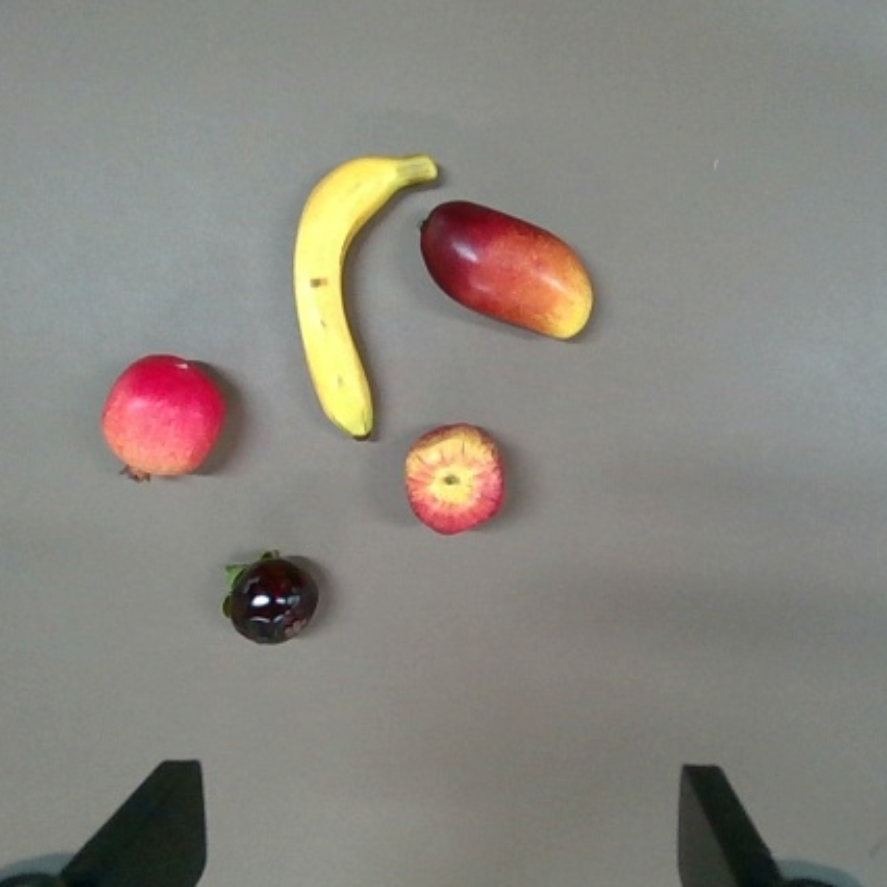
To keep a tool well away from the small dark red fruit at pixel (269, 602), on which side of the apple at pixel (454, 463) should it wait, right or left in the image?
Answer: right
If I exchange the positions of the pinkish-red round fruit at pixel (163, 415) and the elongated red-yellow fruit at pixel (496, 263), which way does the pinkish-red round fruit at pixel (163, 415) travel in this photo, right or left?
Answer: right
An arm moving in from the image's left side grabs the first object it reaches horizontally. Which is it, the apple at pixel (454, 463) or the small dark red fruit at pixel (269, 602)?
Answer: the small dark red fruit
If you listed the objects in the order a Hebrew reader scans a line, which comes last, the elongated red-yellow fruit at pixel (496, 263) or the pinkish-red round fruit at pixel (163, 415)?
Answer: the pinkish-red round fruit
